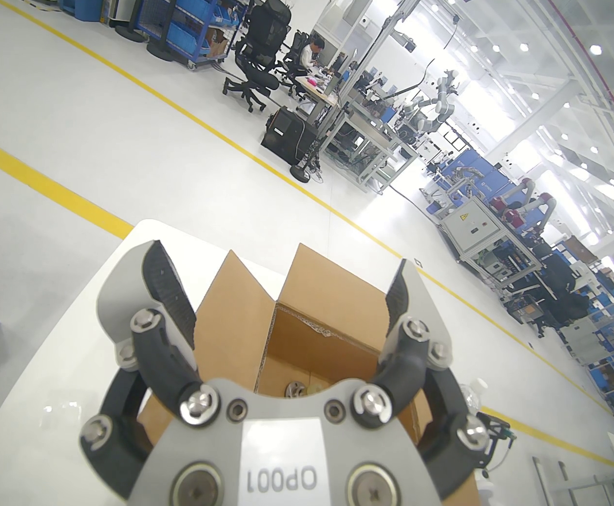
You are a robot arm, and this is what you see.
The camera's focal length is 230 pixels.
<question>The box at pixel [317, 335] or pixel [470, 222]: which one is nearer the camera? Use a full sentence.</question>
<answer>Between the box at pixel [317, 335] and pixel [470, 222], the one more in the foreground is the box at pixel [317, 335].</answer>
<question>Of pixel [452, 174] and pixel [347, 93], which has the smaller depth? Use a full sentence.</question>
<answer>In the comparison between pixel [452, 174] and pixel [347, 93], the closer to the camera is pixel [347, 93].</answer>
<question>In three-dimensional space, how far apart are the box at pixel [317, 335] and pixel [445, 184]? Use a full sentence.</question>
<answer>The actual distance between the box at pixel [317, 335] and pixel [445, 184] is close to 22 feet.</answer>
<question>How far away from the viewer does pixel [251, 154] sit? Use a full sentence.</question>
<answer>The photo places pixel [251, 154] at a depth of 7 feet.</answer>
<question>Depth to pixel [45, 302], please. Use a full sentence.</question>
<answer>The depth of pixel [45, 302] is 2 feet.</answer>
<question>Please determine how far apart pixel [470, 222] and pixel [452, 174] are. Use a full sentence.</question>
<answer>Measured in 3D, the distance from pixel [470, 222] to pixel [452, 174] is 6 feet.</answer>
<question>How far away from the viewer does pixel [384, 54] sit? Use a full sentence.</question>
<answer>Pixel [384, 54] appears at a camera distance of 16 feet.</answer>
